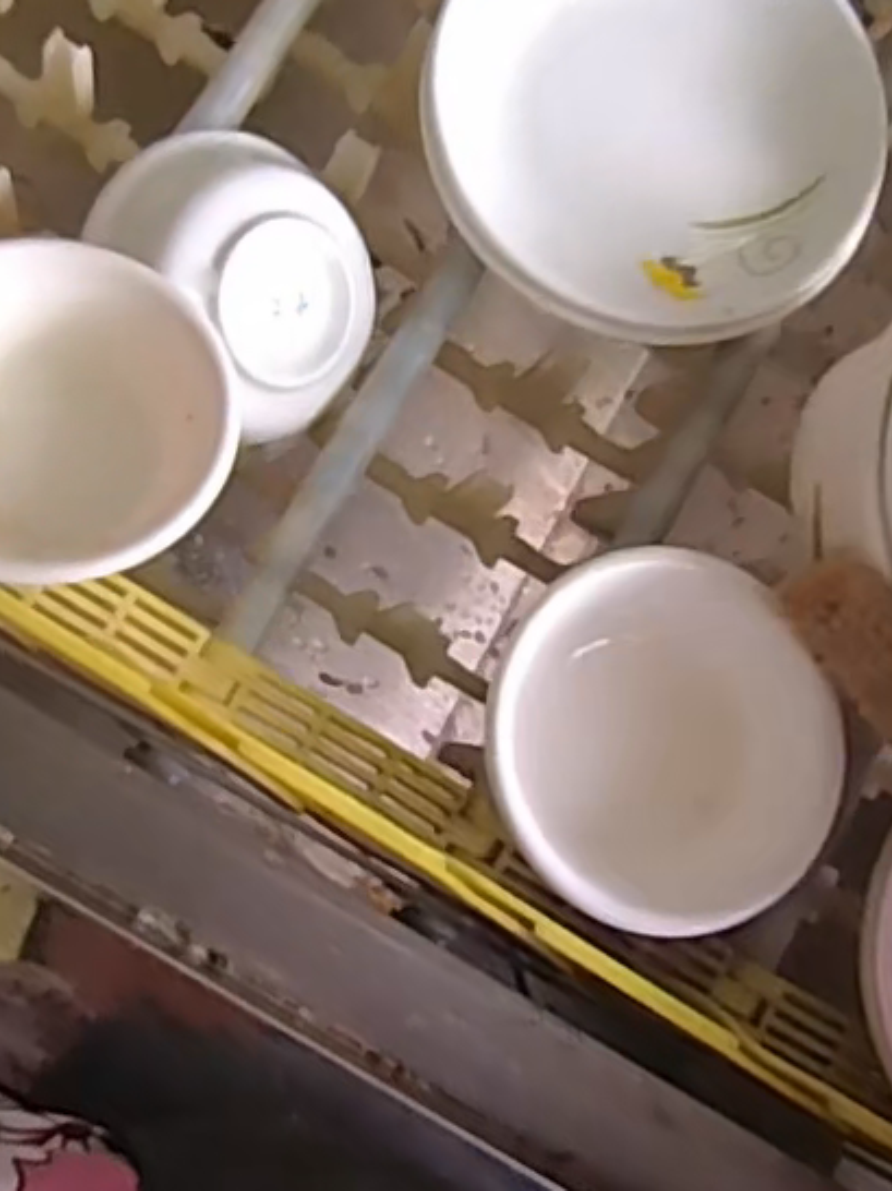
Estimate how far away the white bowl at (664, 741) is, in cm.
38.6
